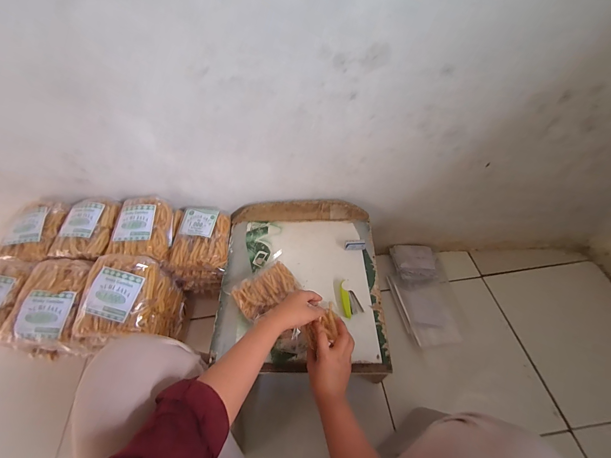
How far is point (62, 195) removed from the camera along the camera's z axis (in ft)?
2.55

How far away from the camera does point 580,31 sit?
46.2cm

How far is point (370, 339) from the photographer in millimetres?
621

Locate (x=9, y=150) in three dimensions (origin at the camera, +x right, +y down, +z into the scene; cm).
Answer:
(-76.7, -20.3, 72.6)

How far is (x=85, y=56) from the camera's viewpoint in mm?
506

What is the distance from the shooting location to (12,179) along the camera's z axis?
801 millimetres

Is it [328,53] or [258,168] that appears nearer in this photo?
[328,53]

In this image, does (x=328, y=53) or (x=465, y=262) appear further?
(x=465, y=262)

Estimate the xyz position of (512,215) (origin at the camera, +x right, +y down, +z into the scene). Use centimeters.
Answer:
(60.9, -3.8, 82.6)

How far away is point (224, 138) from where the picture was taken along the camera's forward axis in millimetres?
629

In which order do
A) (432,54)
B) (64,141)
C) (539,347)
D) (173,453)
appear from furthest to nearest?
(539,347)
(64,141)
(432,54)
(173,453)

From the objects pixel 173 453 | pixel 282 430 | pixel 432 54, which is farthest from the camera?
pixel 282 430

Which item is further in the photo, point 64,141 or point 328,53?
point 64,141

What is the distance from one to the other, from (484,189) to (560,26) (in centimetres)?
36.8

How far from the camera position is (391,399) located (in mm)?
731

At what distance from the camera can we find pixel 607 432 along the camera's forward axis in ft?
2.37

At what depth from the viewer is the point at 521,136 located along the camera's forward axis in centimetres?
61.0

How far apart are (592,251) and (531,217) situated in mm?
295

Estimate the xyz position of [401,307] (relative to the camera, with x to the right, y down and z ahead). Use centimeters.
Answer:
(27.7, 22.6, 81.0)

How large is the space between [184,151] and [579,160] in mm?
924

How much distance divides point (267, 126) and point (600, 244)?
108.4 centimetres

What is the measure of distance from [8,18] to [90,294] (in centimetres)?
50.8

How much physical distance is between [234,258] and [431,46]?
0.63 meters
